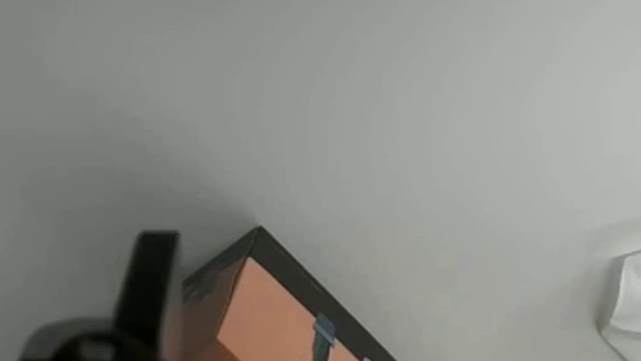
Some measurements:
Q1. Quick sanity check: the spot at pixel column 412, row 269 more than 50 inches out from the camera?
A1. No.

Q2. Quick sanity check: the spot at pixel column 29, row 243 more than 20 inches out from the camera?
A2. Yes.

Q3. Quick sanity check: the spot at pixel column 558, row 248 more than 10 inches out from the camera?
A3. Yes.

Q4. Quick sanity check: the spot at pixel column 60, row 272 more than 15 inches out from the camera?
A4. Yes.

